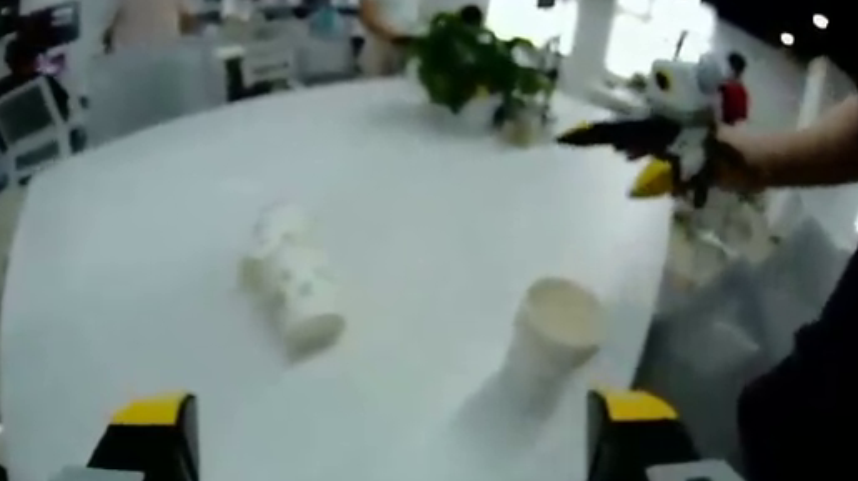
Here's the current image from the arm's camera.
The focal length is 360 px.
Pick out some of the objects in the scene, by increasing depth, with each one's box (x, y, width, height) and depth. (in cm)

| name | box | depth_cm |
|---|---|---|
| white paper cup | [503, 278, 98, 136] | 22.5 |
| white paper cup | [243, 238, 102, 120] | 31.3 |
| green potted plant | [412, 12, 141, 116] | 71.5 |

